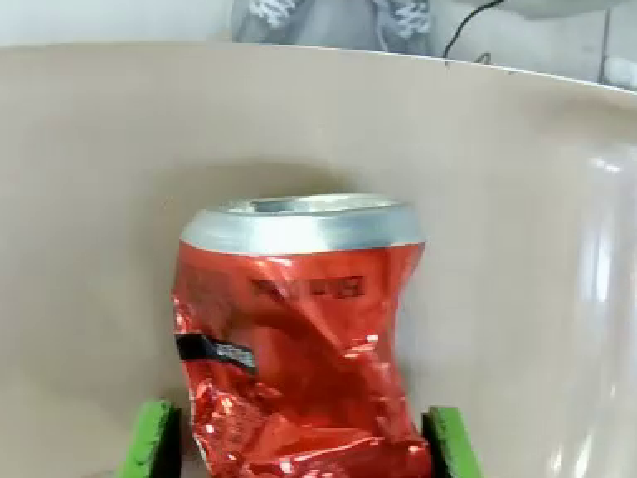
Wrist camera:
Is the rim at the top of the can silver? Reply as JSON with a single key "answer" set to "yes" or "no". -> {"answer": "yes"}
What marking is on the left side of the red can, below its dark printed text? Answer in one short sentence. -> There is a black band with small pale print on it.
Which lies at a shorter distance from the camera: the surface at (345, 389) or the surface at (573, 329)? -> The surface at (345, 389)
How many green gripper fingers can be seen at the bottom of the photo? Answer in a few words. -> Two green fingers
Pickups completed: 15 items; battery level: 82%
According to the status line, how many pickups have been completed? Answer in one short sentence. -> 15 items have been picked up.
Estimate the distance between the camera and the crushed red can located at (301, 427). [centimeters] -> Approx. 11.5 centimeters
